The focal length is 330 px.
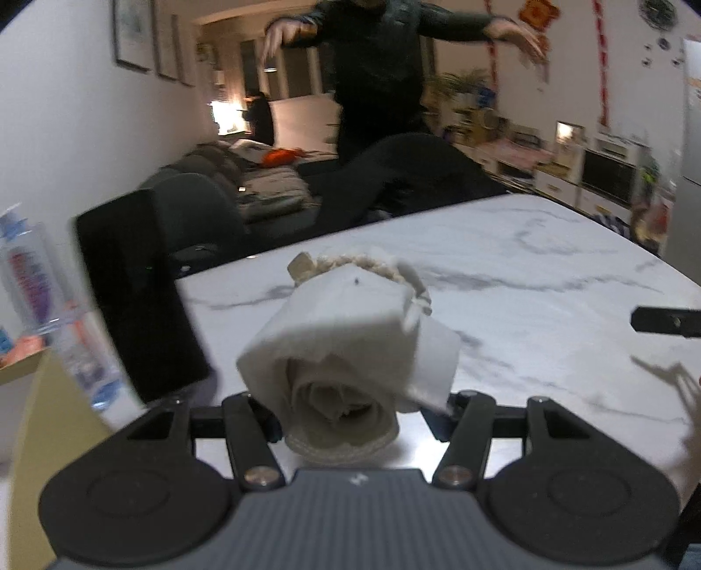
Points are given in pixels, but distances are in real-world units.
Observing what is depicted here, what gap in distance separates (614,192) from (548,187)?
2.150ft

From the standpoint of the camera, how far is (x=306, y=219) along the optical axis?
1171mm

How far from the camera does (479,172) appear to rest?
1027mm

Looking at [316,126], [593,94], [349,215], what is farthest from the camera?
[316,126]

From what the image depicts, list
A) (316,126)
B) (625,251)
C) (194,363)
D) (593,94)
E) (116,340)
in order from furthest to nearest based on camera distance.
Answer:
(316,126) > (593,94) > (625,251) > (194,363) > (116,340)

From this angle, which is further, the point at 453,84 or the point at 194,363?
the point at 453,84

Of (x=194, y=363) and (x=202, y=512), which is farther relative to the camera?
(x=194, y=363)

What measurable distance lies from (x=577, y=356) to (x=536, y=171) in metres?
2.611

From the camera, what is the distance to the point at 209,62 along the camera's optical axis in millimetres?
2837

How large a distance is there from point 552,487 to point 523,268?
0.424 m

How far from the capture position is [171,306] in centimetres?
22.4

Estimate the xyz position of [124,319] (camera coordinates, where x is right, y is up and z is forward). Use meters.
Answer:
(-0.179, -0.013, 0.201)

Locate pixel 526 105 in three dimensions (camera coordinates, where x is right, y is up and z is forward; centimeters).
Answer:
(155.6, 183.0, 234.2)

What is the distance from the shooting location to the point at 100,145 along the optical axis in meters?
0.811

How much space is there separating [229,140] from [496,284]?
3645mm

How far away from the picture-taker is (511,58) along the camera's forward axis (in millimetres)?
2208

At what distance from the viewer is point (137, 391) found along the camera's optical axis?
21.0 cm

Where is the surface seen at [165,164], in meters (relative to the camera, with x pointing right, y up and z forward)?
(-1.172, 0.833, 1.593)

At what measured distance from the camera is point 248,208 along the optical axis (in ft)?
3.968

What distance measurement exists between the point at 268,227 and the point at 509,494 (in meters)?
1.198

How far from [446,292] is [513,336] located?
0.105 m

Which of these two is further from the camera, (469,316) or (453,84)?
(453,84)

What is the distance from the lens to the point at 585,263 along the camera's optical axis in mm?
416
